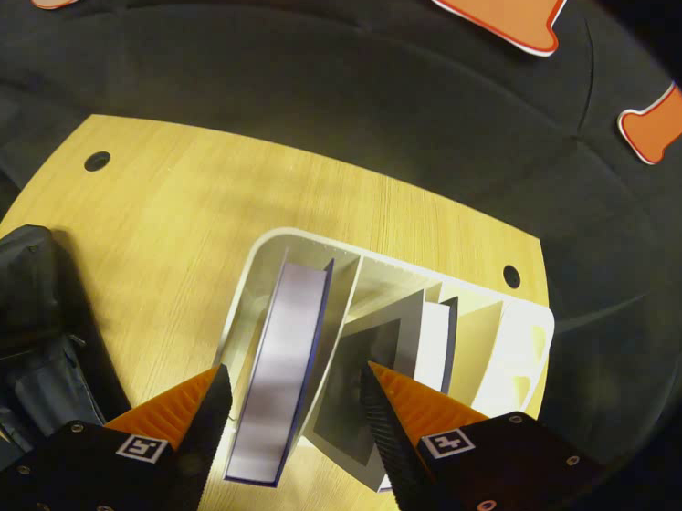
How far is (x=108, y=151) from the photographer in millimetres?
384

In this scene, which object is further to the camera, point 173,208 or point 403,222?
point 403,222

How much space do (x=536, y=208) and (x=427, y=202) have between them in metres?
0.231

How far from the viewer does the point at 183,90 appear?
1.161 ft

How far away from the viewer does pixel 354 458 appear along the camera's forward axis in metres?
0.148

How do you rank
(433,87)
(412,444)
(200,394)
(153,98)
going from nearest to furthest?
(412,444) → (200,394) → (433,87) → (153,98)

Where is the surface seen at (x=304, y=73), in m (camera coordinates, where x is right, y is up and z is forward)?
(-0.035, 0.268, 0.312)

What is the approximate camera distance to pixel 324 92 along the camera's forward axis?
1.125ft

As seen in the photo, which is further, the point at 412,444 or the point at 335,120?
the point at 335,120

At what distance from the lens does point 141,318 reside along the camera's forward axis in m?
0.301

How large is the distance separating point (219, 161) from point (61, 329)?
38.1 centimetres

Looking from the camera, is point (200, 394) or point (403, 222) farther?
point (403, 222)

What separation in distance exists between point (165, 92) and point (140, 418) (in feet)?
1.715

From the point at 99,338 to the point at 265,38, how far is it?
0.480 m

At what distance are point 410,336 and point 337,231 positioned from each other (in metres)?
0.291

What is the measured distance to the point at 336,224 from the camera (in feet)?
1.465

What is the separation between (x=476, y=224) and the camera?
54.2 centimetres

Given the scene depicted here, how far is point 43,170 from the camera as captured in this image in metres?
0.321

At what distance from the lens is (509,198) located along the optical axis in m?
0.479

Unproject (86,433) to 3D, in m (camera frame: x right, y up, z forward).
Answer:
(-0.076, -0.067, 0.048)

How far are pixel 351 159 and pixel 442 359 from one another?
42.5 centimetres

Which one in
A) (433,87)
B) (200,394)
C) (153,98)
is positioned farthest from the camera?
(153,98)

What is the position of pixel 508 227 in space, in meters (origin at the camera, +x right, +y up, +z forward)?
(0.377, 0.067, 0.573)
